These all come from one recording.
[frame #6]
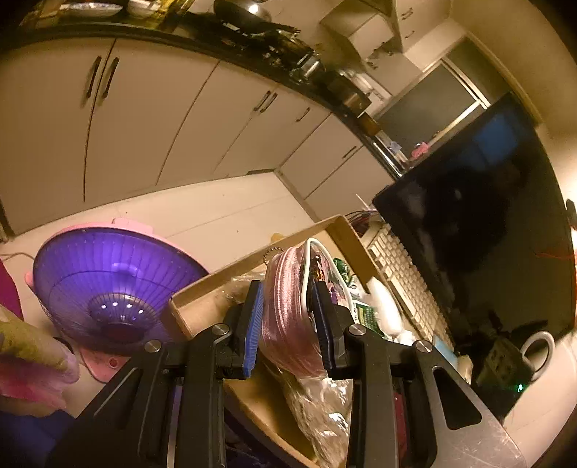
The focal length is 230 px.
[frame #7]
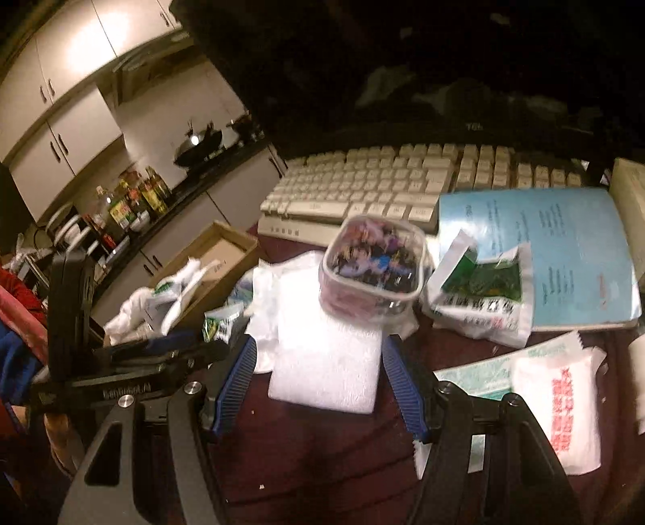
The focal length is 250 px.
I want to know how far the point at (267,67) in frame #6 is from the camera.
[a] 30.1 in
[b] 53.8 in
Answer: a
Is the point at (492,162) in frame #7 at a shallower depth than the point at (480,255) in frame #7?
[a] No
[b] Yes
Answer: a
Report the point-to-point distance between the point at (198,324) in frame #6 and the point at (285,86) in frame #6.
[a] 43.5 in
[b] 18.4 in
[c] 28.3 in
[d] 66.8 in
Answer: a
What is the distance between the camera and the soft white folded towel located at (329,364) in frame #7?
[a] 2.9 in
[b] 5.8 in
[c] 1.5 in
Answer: b
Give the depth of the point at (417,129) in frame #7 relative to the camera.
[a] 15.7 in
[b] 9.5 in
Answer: b
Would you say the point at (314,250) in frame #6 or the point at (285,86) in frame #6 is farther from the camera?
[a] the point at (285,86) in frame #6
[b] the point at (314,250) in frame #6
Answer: a
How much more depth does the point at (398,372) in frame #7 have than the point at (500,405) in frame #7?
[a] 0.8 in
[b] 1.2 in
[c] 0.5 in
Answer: b
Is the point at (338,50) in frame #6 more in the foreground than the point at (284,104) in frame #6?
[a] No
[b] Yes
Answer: a
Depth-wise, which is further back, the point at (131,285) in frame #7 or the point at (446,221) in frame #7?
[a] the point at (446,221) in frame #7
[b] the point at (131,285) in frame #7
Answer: b
